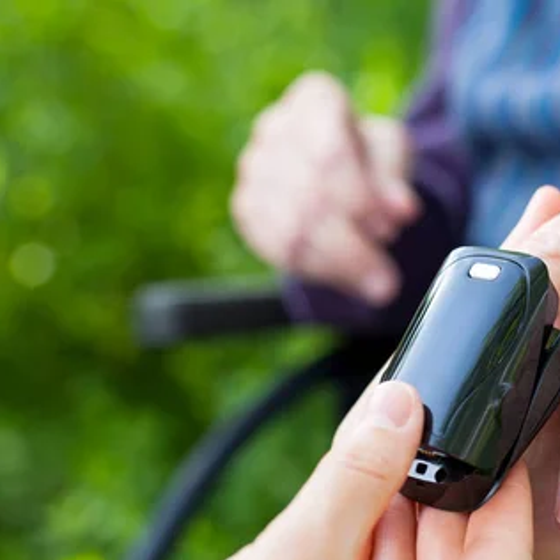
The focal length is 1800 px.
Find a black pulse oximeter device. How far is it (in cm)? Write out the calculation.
Position in the image: (484, 373)
Edges: (449, 509), (513, 254)
Size in the image = sqrt((513 - 449)**2 + (509 - 254)**2) = 263 px
Real size ~ 6.0 cm
Distance = focal length * real size / size in the image = 1800 * 6.0 / 263 = 41.1 cm
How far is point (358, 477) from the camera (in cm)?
38.5
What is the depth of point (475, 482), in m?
0.409
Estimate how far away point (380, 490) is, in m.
0.387
